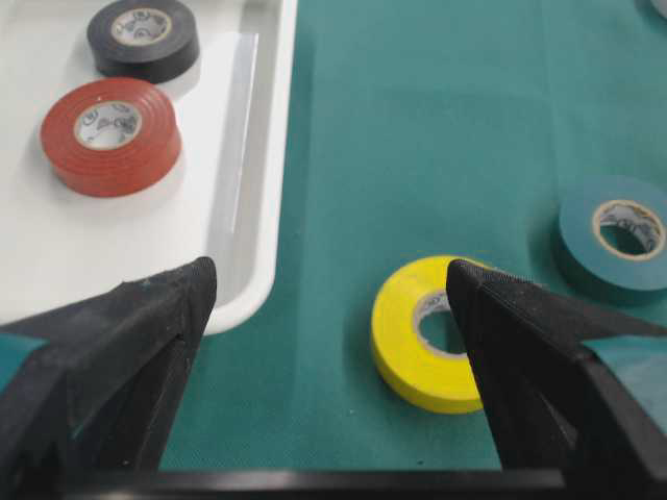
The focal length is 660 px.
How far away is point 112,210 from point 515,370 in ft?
0.920

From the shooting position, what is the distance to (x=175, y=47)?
0.405 meters

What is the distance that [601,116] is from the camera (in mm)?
408

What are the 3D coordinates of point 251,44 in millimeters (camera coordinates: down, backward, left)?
(-132, -437, 47)

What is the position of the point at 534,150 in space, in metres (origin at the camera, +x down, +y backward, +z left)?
(-0.056, -0.393, -0.125)

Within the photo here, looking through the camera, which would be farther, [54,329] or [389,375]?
[389,375]

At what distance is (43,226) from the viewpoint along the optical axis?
357mm

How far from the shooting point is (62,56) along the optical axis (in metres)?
0.428

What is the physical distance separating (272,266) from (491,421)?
17.7 centimetres

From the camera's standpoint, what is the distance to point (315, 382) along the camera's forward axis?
12.34 inches

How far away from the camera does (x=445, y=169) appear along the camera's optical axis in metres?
0.385

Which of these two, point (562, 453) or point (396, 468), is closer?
point (562, 453)

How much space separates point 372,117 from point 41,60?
21.7 centimetres

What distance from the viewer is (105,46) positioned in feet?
1.322

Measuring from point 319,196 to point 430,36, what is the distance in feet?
0.505

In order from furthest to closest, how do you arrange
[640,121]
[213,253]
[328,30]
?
[328,30] → [640,121] → [213,253]

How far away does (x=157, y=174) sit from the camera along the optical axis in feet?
1.217

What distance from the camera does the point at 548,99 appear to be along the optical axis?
415 mm

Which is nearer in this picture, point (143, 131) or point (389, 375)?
point (389, 375)

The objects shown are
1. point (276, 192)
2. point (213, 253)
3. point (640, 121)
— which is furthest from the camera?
point (640, 121)

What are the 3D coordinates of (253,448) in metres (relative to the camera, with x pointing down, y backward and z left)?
(0.091, -0.297, 0.031)

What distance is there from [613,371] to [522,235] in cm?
27.7

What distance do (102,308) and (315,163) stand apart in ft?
0.909
